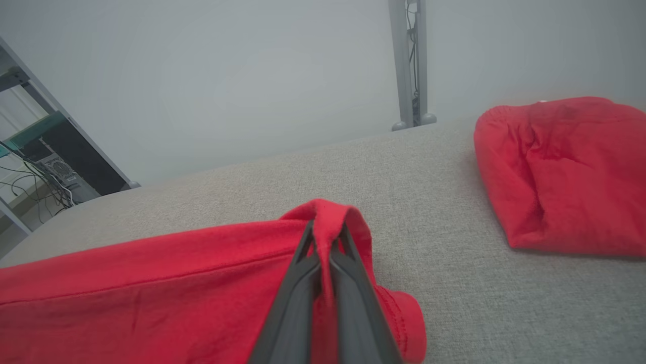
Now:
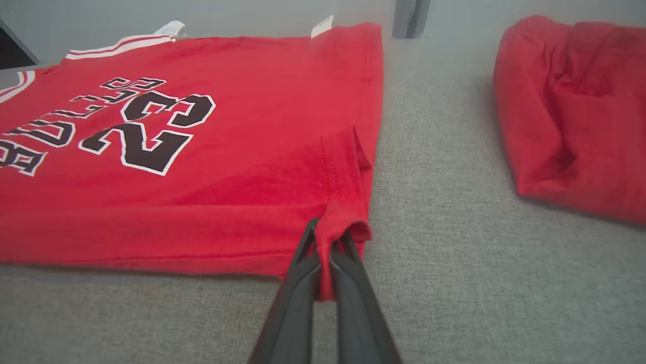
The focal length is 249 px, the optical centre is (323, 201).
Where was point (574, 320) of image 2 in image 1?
[575, 348]
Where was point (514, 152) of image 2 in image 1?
[500, 213]
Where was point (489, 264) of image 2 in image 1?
[493, 308]
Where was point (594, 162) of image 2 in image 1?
[559, 214]
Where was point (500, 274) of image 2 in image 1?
[503, 315]
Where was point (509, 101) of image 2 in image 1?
[488, 174]
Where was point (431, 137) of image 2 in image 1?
[433, 209]
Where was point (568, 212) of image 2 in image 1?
[559, 255]
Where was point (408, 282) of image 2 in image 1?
[427, 328]
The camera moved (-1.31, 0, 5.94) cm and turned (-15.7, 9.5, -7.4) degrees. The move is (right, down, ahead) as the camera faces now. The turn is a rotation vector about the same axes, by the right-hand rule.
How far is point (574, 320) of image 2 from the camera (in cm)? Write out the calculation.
In image 1: (575, 348)
Lens distortion: too large to triangulate
Depth by eye ≈ 11.4 cm
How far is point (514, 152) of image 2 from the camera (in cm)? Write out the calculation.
In image 1: (500, 213)
Lens distortion: small
Corrected for the turn = (500, 213) rotated by (15.7, -9.5, 7.4) degrees = (447, 165)
Disparity in x = 447 - 514 = -67 px
Pixels from centre = 447 - 323 = 124 px
Depth = (focal length × move right - pixels from centre × move ahead) / disparity = (249 × (-1.31) - 124 × 5.94) / (-67) = (-326.19 - 736.56) / (-67) = -1062.75 / (-67) = 15.9 cm
